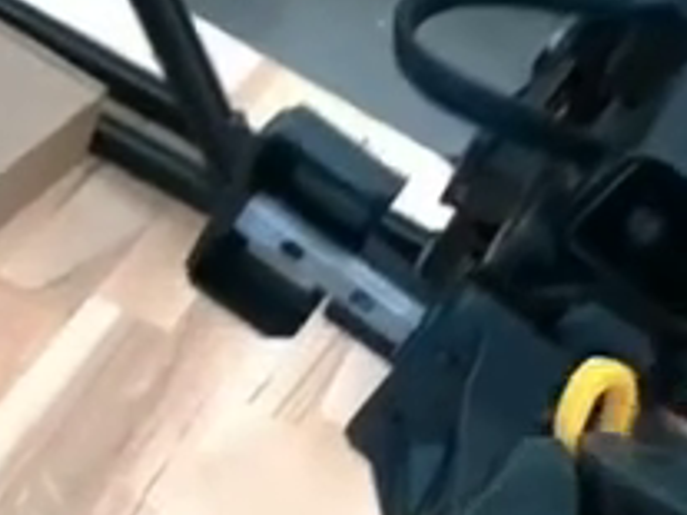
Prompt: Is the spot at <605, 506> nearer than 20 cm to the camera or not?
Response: yep

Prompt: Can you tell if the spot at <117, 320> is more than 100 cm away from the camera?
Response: nope

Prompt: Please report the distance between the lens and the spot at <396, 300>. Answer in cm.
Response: 27.0 cm

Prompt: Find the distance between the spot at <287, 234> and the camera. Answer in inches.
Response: 10.6 in

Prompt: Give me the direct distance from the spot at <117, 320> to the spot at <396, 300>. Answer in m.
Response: 0.320 m

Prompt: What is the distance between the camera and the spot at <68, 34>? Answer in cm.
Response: 67.5 cm

